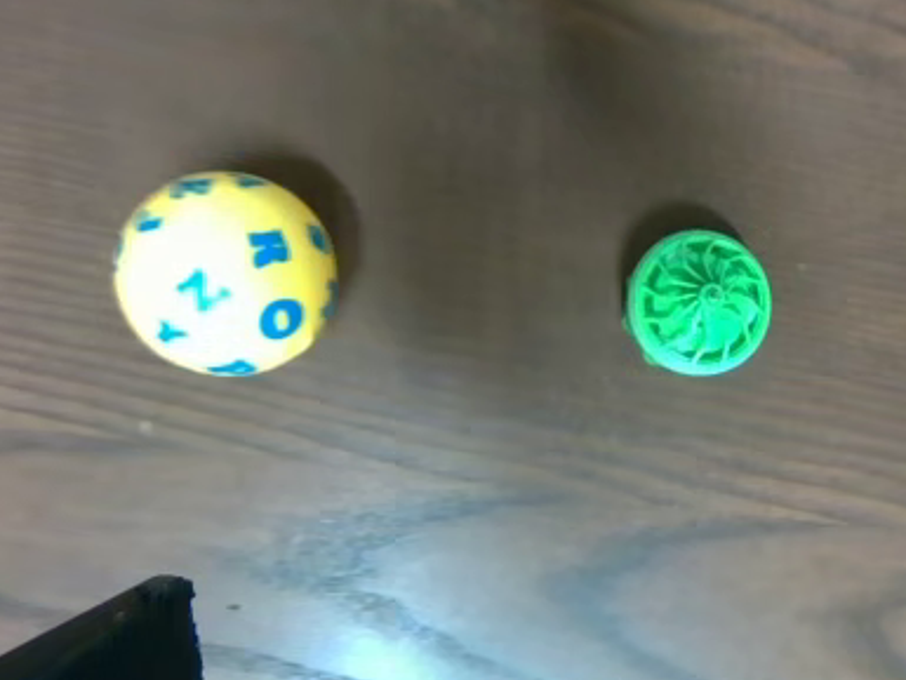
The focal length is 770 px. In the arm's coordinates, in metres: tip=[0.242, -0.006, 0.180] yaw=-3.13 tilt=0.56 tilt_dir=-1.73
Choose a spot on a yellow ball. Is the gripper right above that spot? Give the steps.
Yellow ball: pixel (224, 281)
Going straight down, the gripper lands at: (492, 489)
Error right in the image: about -0.080 m
Error up in the image: about 0.064 m
Image right, in the arm's axes = (cos(yaw), sin(yaw)) = (cos(-3.13), sin(-3.13)) = (-1.000, -0.012)
Image up, in the arm's axes = (-sin(yaw), cos(yaw)) = (0.012, -1.000)
Move = error right * image right + error up * image up = -0.080 * (-1.000, -0.012) + 0.064 * (0.012, -1.000) = (0.081, -0.063) m
New position = tip + move = (0.242, -0.006) + (0.081, -0.063) = (0.323, -0.069) m
Length of the move = sqrt(0.081^2 + (-0.063)^2) = 0.103 m
Lined up (within 0.02 m)? 0.103 >= 0.02, so no
